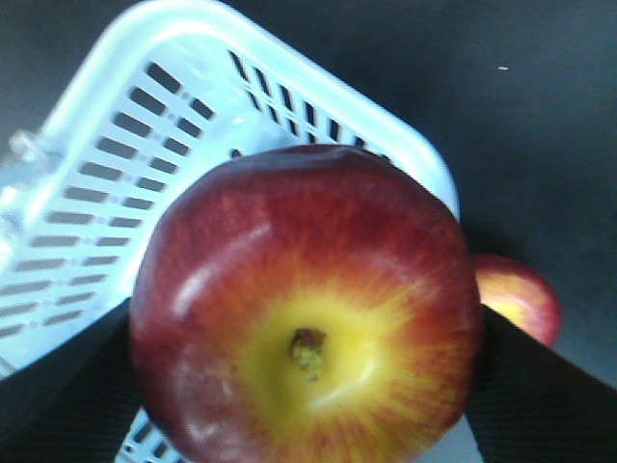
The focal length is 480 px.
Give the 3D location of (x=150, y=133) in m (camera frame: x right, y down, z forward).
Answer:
(-0.099, -0.051, 0.297)

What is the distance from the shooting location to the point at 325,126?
268 mm

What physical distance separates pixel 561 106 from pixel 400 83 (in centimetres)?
12.5

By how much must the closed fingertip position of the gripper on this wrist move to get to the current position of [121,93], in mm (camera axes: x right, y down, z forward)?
(-98, -94, 130)

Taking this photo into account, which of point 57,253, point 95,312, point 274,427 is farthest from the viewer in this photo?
point 95,312

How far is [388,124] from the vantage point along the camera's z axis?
23.5 cm

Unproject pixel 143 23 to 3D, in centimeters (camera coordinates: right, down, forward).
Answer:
(-8.5, -9.8, 24.5)

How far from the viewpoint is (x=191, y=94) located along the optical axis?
0.30m

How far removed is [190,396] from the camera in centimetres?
9.3

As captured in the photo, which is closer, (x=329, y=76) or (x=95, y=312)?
(x=329, y=76)

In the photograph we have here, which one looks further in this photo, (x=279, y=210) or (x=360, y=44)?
(x=360, y=44)

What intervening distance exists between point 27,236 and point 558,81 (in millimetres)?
383

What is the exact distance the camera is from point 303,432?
0.308 feet

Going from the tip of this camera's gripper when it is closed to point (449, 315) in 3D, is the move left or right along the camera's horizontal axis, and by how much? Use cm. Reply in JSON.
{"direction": "right", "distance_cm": 2.8}

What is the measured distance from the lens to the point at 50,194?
0.25 m

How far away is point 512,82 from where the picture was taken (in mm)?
380

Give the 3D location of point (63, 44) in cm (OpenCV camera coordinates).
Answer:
(-20.8, -14.4, 40.5)

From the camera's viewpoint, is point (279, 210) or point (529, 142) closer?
point (279, 210)

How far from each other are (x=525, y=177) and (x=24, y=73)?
419mm

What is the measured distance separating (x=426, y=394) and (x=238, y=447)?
3.8cm

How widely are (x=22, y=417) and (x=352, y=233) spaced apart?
2.34 inches

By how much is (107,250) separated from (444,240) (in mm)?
291

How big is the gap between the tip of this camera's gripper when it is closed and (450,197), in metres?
0.14

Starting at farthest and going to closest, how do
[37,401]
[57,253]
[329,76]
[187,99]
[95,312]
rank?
[95,312]
[187,99]
[57,253]
[329,76]
[37,401]

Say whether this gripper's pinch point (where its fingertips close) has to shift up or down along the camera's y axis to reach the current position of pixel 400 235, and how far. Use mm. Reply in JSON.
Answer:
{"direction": "up", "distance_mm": 26}

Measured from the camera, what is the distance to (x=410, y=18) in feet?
1.27

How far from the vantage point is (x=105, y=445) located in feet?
0.32
